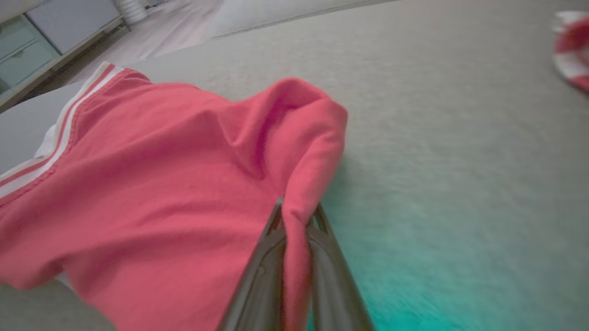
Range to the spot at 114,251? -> approx. 10.0 cm
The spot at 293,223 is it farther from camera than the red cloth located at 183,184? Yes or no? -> no
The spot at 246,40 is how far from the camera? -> approx. 25.1 cm
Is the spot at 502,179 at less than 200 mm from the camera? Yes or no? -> yes
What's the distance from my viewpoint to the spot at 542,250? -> approx. 8.1 cm
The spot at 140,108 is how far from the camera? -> approx. 14.1 cm
